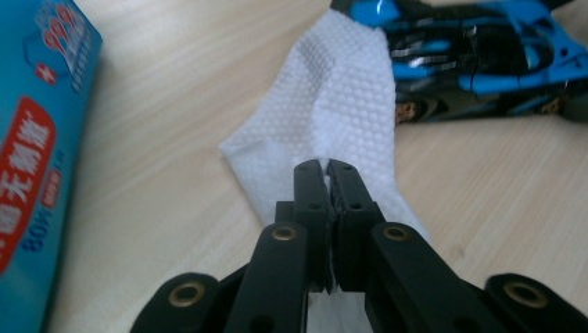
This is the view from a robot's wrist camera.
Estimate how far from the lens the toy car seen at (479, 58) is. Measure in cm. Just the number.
13.8
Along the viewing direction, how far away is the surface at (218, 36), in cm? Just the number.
16.8
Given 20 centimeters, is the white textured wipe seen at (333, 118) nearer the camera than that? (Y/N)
Y
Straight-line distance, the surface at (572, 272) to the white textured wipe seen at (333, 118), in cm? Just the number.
12.2
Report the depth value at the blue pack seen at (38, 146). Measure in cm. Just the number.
10.1
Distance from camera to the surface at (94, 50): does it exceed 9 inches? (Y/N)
N
